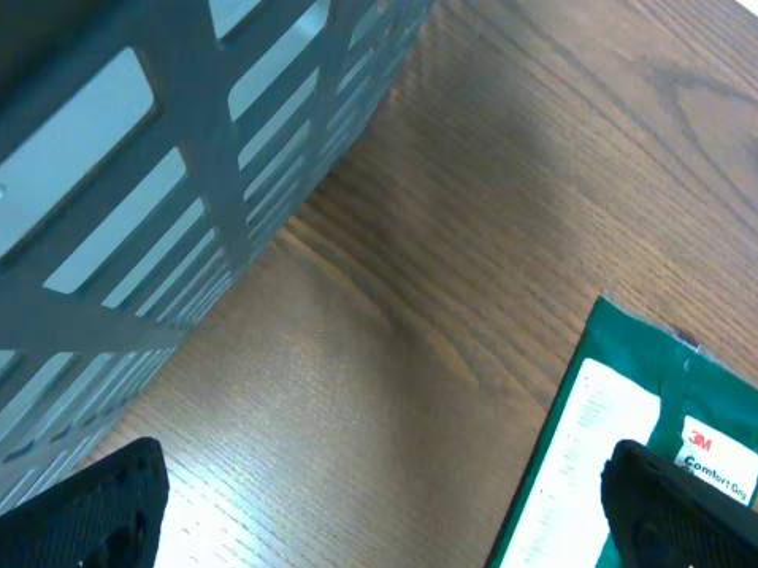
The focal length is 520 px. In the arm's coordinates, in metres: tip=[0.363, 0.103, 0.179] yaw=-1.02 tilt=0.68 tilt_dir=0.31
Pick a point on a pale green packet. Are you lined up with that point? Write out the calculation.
Pale green packet: at (647, 391)
Where the gripper would land, going straight down: (312, 418)
Offset right in the image ≈ 0.196 m
Offset up in the image ≈ 0.016 m
Image right, in the arm's axes = (cos(yaw), sin(yaw)) = (cos(-1.02), sin(-1.02)) = (0.523, -0.852)
Image up, in the arm's axes = (-sin(yaw), cos(yaw)) = (0.852, 0.523)
Move = offset right × image right + offset up × image up = 0.196 × (0.523, -0.852) + 0.016 × (0.852, 0.523) = (0.116, -0.159) m
New position = tip + move = (0.363, 0.103) + (0.116, -0.159) = (0.479, -0.056) m
Length of the move = √(0.116² + (-0.159)²) = 0.197 m
Lined up (within 0.02 m)? 0.197 ≥ 0.02, so no
